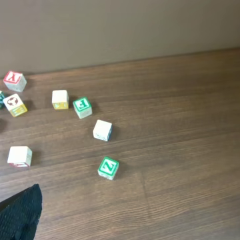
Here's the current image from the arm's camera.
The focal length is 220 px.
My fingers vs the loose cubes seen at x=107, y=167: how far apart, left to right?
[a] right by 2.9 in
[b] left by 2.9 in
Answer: [b] left by 2.9 in
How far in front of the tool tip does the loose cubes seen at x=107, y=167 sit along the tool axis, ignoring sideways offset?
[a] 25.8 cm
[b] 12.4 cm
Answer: [a] 25.8 cm
